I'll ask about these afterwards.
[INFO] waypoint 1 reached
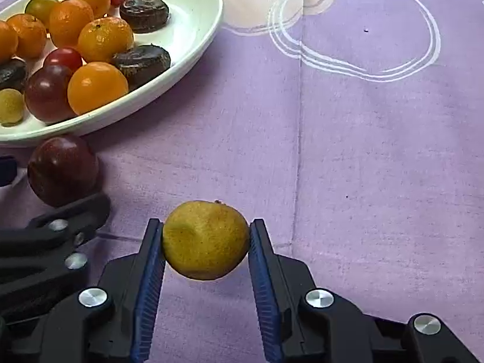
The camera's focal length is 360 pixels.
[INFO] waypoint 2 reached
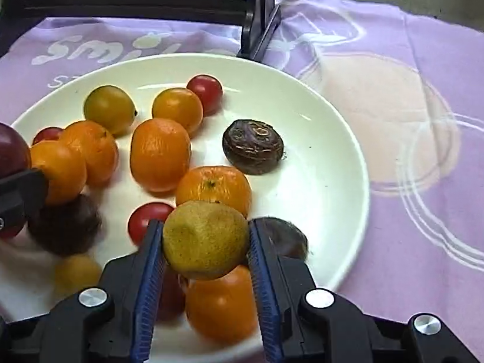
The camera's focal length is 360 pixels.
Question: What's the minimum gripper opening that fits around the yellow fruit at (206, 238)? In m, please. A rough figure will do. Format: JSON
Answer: {"result_m": 0.03}

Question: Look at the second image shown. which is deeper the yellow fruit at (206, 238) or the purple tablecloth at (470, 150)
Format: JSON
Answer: {"result": "purple tablecloth"}

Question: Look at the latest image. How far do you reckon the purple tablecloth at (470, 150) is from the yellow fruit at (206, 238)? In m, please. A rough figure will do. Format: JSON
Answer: {"result_m": 0.25}

